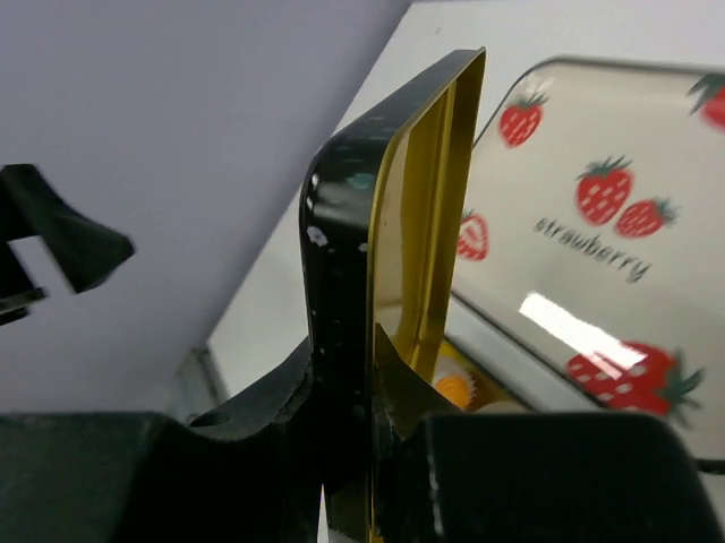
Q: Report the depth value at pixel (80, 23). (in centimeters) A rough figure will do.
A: 58 centimeters from the camera.
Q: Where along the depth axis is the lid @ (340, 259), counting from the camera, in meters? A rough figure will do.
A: I'd estimate 0.08 meters.
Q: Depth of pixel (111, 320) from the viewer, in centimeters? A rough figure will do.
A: Roughly 78 centimeters.
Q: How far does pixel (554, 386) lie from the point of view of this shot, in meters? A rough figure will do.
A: Around 0.36 meters.
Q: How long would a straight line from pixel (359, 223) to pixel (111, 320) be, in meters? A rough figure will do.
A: Looks like 0.83 meters.
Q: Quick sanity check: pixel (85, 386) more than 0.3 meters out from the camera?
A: yes
